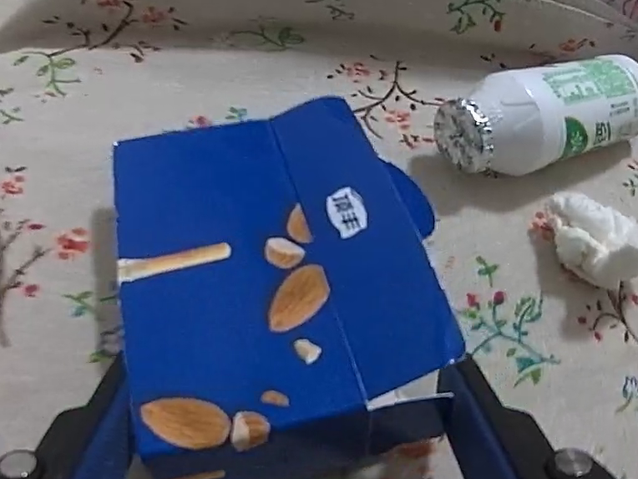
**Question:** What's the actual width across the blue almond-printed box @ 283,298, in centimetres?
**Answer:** Around 6.9 centimetres

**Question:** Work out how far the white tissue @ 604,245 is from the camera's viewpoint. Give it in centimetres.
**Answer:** Around 14.5 centimetres

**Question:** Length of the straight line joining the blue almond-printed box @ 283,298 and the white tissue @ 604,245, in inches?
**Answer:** Around 4.3 inches

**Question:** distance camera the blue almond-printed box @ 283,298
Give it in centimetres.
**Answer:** Around 10.9 centimetres

